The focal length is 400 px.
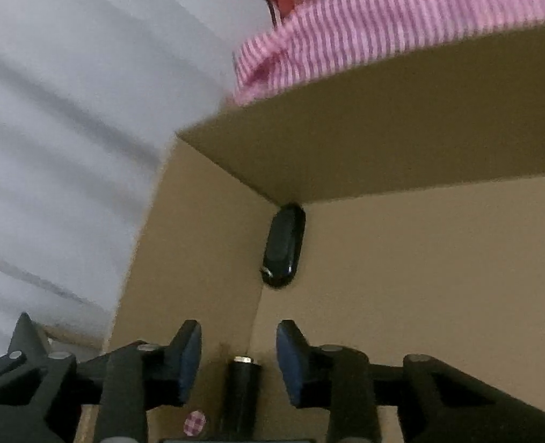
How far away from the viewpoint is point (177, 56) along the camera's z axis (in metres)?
1.234

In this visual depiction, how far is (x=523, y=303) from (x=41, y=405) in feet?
0.738

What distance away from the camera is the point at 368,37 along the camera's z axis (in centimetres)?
33.2

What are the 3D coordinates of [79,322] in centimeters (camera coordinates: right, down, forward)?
(-55.2, 28.9, 102.9)

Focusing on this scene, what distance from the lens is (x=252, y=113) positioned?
8.93 inches

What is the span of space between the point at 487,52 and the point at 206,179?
0.192 meters

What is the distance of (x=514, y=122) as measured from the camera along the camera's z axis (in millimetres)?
173

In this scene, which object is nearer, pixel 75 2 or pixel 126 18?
pixel 75 2

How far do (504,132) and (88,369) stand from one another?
0.689 ft

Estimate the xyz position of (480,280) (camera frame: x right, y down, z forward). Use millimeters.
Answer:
(123, 33, 211)

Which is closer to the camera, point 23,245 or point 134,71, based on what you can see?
point 23,245

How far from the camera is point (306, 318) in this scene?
275mm

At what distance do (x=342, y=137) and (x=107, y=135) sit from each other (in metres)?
1.059

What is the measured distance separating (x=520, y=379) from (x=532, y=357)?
14 mm

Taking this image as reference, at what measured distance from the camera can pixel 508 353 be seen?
18.4cm

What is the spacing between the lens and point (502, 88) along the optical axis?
0.523 feet

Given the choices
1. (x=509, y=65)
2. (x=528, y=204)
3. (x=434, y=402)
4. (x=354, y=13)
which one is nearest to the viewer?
(x=434, y=402)

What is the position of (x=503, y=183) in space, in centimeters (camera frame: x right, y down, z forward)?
(14.5, -2.5, 22.0)

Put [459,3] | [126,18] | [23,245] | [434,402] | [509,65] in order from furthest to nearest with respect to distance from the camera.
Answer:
1. [126,18]
2. [23,245]
3. [459,3]
4. [509,65]
5. [434,402]

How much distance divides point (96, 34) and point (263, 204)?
1.051 m

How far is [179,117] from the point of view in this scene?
1.281 m

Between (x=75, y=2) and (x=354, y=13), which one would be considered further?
(x=75, y=2)

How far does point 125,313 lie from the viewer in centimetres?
21.6
